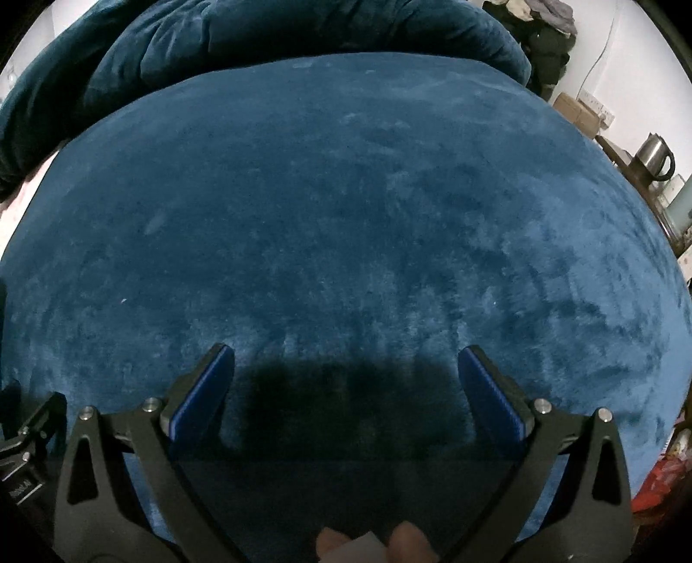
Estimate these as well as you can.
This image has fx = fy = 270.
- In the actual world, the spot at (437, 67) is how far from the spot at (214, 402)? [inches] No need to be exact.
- Approximately 19 in.
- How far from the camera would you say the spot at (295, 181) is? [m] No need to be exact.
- I'd estimate 0.16 m.
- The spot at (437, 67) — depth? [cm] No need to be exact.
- Depth: 30 cm.
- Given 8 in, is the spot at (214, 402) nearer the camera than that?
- Yes
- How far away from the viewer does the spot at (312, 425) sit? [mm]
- That's 99 mm.
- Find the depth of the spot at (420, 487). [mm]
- Close to 83 mm.
